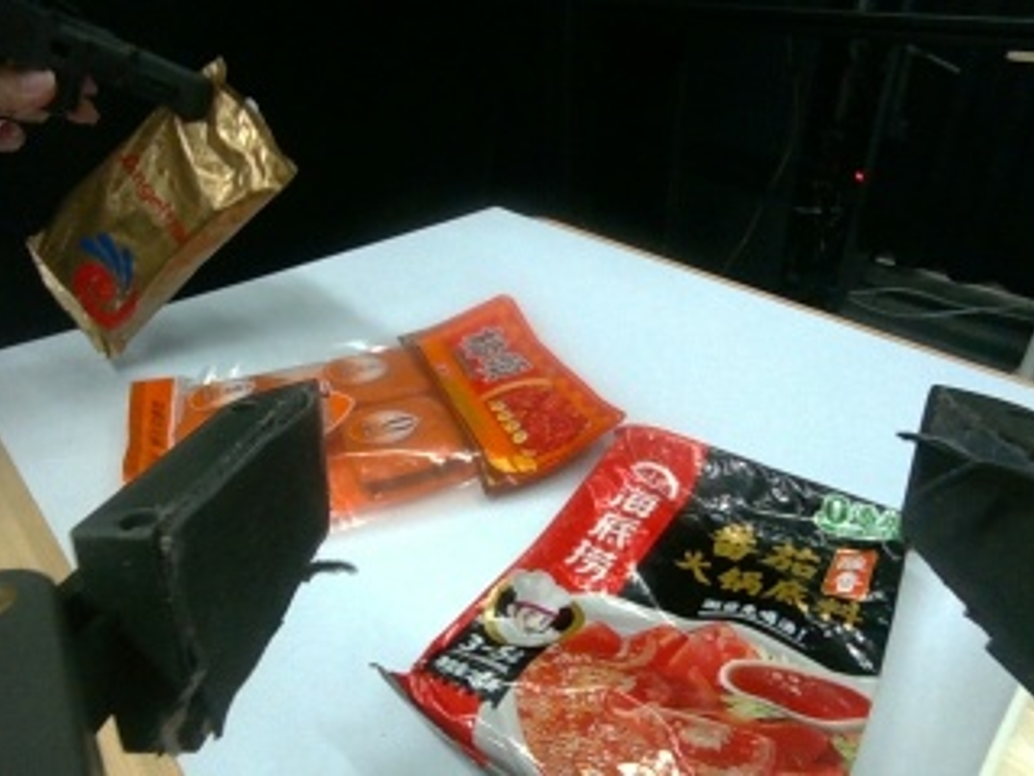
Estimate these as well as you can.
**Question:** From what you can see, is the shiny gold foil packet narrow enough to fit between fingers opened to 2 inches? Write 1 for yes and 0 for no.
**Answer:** 0

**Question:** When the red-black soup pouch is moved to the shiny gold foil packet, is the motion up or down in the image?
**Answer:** up

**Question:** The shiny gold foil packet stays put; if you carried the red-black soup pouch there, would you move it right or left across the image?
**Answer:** left

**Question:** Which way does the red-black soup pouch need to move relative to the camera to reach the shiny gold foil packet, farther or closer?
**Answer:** farther

